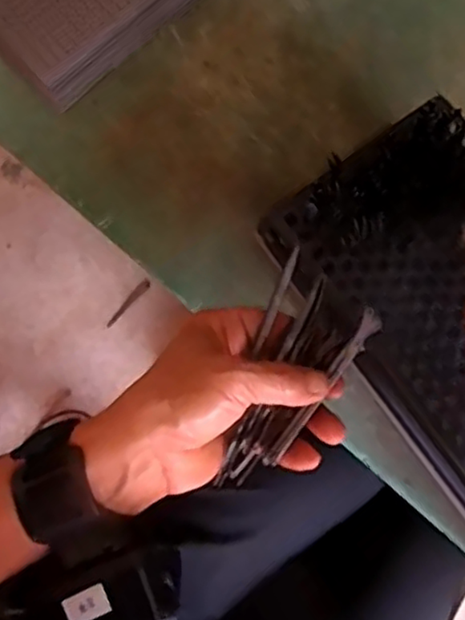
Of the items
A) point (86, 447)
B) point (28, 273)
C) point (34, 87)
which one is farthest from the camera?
point (28, 273)

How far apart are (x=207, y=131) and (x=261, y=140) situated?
0.141 ft

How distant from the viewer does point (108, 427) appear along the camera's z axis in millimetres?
309

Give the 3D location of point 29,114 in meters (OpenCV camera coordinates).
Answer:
(-0.157, -0.150, 0.464)

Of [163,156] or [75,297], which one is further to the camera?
[75,297]

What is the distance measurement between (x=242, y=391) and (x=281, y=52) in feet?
0.966

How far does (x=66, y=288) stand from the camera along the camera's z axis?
107.2cm

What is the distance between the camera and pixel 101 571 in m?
0.312

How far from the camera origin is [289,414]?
0.351 meters

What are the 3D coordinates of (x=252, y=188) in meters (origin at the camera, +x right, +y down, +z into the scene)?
(0.015, -0.092, 0.465)

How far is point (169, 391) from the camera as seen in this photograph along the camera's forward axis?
0.309 m

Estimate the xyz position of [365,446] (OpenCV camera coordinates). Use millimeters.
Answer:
(87, 86, 437)

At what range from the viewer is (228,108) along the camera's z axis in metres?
0.472

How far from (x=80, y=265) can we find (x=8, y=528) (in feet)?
2.562

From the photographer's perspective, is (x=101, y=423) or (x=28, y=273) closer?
(x=101, y=423)

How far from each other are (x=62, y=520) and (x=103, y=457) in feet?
0.105

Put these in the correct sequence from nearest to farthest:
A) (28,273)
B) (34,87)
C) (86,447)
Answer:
1. (86,447)
2. (34,87)
3. (28,273)

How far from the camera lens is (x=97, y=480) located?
12.16 inches

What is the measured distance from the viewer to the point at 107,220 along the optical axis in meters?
0.460

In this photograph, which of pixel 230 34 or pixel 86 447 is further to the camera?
pixel 230 34

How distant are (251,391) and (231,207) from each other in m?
0.190

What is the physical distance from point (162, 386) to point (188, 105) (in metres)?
0.250

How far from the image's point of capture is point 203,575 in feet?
1.552
